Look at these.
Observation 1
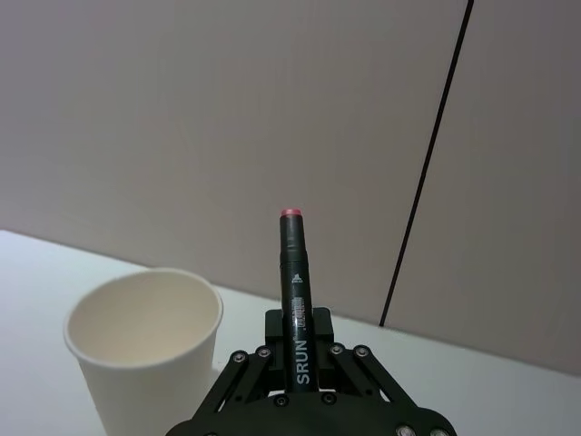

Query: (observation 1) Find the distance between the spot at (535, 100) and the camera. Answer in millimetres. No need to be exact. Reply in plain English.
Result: The camera is 261 millimeters from the spot at (535, 100).
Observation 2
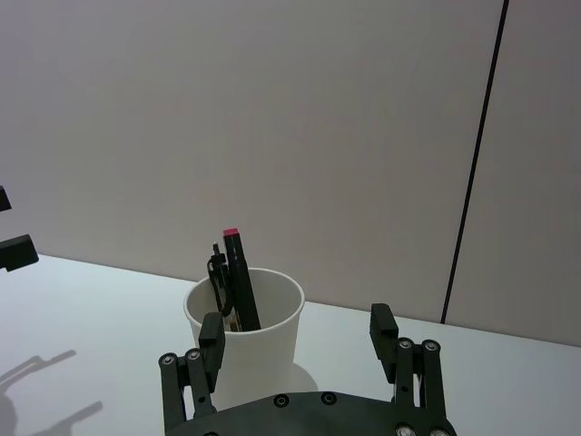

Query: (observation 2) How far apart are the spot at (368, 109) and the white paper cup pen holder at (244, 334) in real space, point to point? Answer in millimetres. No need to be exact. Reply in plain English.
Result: approx 245 millimeters
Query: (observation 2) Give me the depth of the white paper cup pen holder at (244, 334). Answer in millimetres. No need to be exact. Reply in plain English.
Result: Estimated at 227 millimeters.
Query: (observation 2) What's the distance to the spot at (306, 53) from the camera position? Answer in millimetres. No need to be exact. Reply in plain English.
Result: The spot at (306, 53) sits about 350 millimeters away.
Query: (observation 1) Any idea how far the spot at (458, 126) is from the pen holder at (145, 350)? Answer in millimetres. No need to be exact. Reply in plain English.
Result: That's roughly 294 millimeters.
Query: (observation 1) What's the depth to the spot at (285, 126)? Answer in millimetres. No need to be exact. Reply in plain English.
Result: It's roughly 326 millimeters from the lens.
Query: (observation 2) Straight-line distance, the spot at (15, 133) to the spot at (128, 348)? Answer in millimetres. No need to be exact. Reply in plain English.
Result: Around 355 millimeters.
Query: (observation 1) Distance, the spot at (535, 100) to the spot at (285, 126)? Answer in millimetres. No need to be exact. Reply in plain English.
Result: Approximately 196 millimeters.
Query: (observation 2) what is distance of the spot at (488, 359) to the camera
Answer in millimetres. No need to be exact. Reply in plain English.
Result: Estimated at 358 millimeters.
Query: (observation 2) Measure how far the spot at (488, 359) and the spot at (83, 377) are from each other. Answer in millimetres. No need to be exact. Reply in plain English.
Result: Looks like 403 millimeters.
